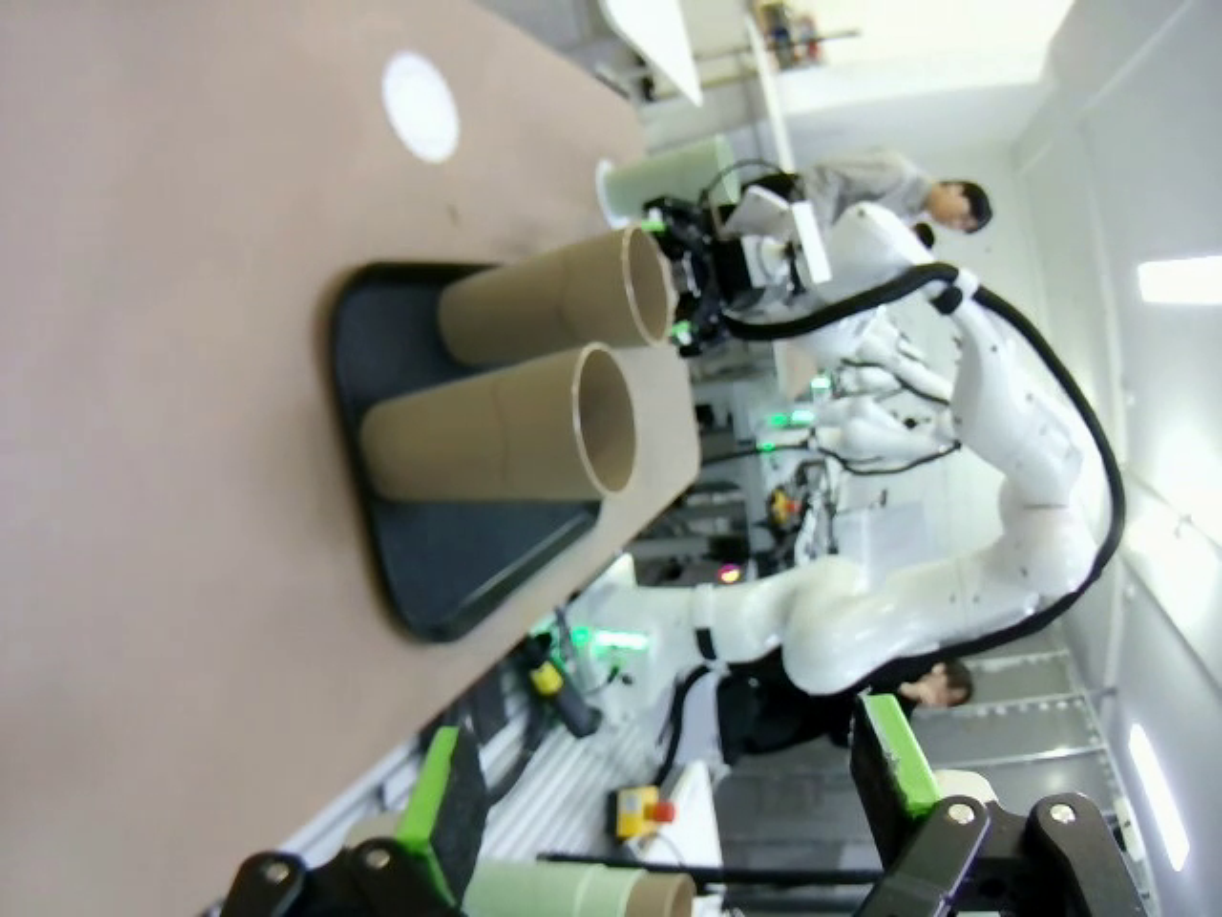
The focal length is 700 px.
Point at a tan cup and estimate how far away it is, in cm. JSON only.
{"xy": [541, 428], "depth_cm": 35.1}
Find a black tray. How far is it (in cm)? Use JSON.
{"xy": [451, 558], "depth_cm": 49.5}
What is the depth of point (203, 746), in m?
0.287
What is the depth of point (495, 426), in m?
0.365
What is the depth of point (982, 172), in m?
4.203
